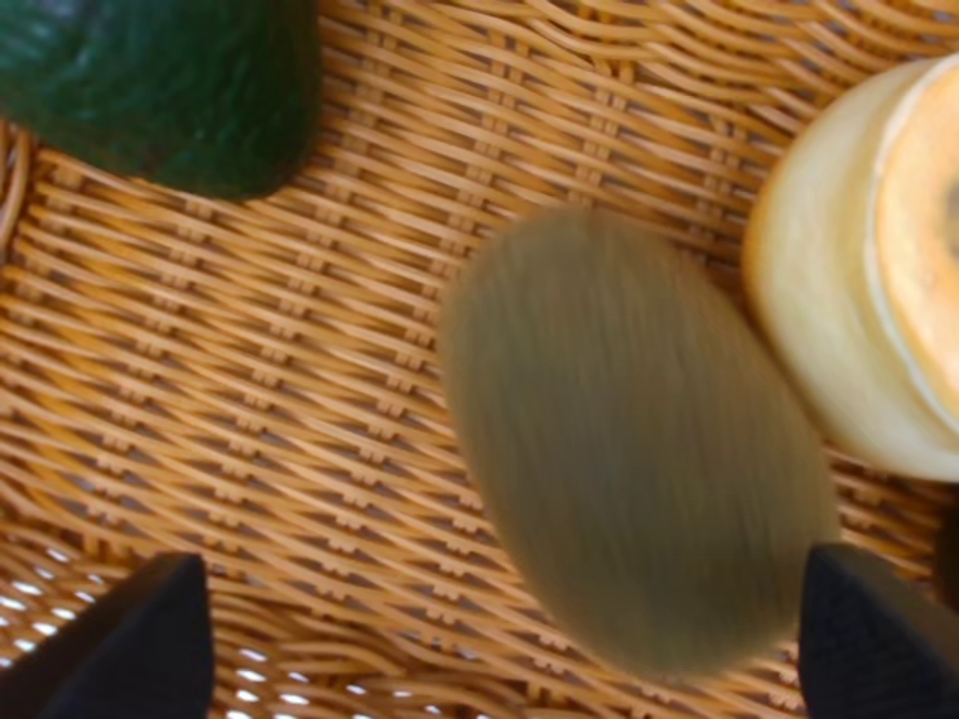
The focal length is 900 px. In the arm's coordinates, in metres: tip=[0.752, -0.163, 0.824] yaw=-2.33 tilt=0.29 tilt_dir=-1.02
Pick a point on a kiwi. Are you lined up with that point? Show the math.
Kiwi: pixel (645, 456)
Where the gripper would land: (473, 479)
Error right in the picture: about 0.021 m
Error up in the picture: about 0.016 m
Picture right, in the arm's axes = (cos(yaw), sin(yaw)) = (cos(-2.33), sin(-2.33)) = (-0.688, -0.725)
Picture up, in the arm's axes = (-sin(yaw), cos(yaw)) = (0.725, -0.688)
Move = error right * picture right + error up * picture up = 0.021 * (-0.688, -0.725) + 0.016 * (0.725, -0.688) = (-0.003, -0.026) m
New position = tip + move = (0.752, -0.163) + (-0.003, -0.026) = (0.749, -0.189) m
Length of the move = sqrt((-0.003)^2 + (-0.026)^2) = 0.026 m
Lined up (within 0.02 m)? 0.026 >= 0.02, so no
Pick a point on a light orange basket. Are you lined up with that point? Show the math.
Light orange basket: pixel (221, 393)
Where the gripper would land: (473, 479)
Error right in the picture: about -0.051 m
Error up in the picture: about 0.018 m
Picture right, in the arm's axes = (cos(yaw), sin(yaw)) = (cos(-2.33), sin(-2.33)) = (-0.688, -0.725)
Picture up, in the arm's axes = (-sin(yaw), cos(yaw)) = (0.725, -0.688)
Move = error right * picture right + error up * picture up = -0.051 * (-0.688, -0.725) + 0.018 * (0.725, -0.688) = (0.048, 0.025) m
New position = tip + move = (0.752, -0.163) + (0.048, 0.025) = (0.800, -0.138) m
Length of the move = sqrt(0.048^2 + 0.025^2) = 0.054 m
Lined up (within 0.02 m)? 0.054 >= 0.02, so no
